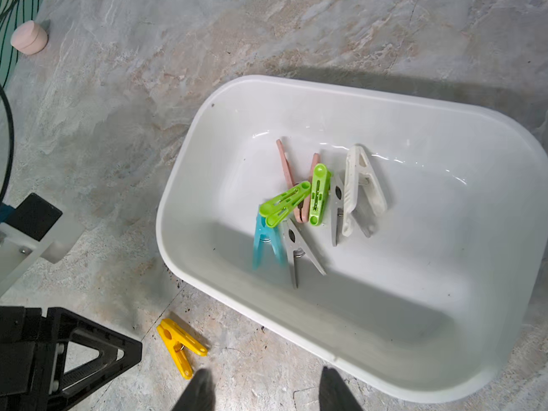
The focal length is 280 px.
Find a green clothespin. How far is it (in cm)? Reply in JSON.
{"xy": [276, 208], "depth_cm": 23.9}
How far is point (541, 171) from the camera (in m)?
0.151
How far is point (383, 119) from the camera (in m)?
0.207
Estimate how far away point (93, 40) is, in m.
0.425
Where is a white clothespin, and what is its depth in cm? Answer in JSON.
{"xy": [360, 175], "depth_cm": 24.3}
